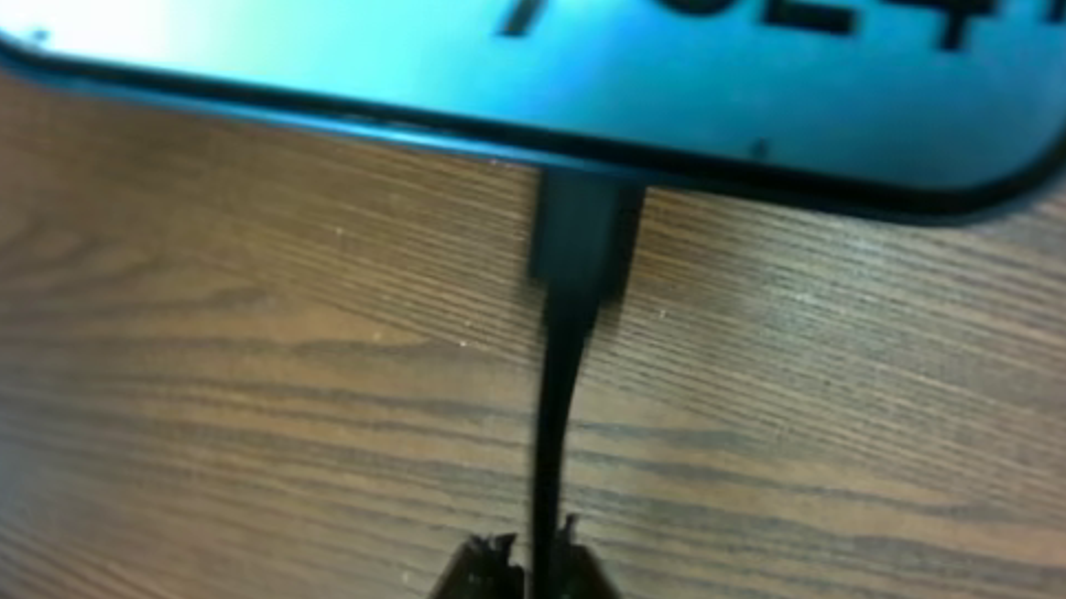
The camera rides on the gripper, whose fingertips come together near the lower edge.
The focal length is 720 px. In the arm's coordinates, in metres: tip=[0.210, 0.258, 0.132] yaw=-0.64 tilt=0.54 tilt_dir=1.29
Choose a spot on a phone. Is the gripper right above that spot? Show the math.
Phone: pixel (853, 69)
Spot straight below the gripper: (632, 457)
Error right in the picture ≈ 0.029 m
Error up in the picture ≈ 0.045 m
Picture right, in the arm's axes = (cos(yaw), sin(yaw)) = (cos(-0.64), sin(-0.64)) = (0.802, -0.597)
Picture up, in the arm's axes = (-sin(yaw), cos(yaw)) = (0.597, 0.802)
Move = error right × picture right + error up × picture up = 0.029 × (0.802, -0.597) + 0.045 × (0.597, 0.802) = (0.050, 0.019) m
Target = tip + move = (0.210, 0.258) + (0.050, 0.019) = (0.260, 0.277) m
Length of the move = √(0.050² + 0.019²) = 0.053 m
Lined up (within 0.02 m)? 0.053 ≥ 0.02, so no
